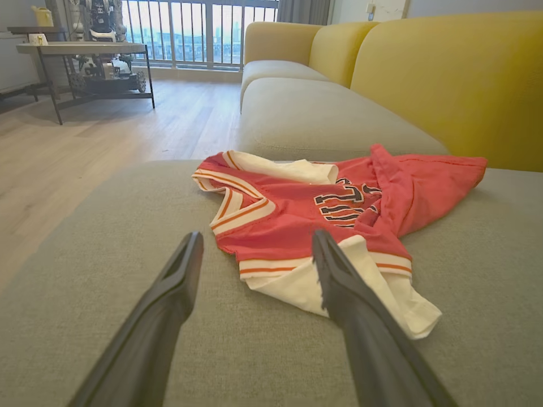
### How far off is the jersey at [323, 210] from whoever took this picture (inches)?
13.3 in.

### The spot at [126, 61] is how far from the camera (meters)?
2.362 m.

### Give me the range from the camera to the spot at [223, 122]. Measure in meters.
1.863 m.

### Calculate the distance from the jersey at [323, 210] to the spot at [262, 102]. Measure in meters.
0.762 m.

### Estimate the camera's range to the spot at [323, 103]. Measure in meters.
0.991 m.

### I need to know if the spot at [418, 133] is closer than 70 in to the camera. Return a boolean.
True

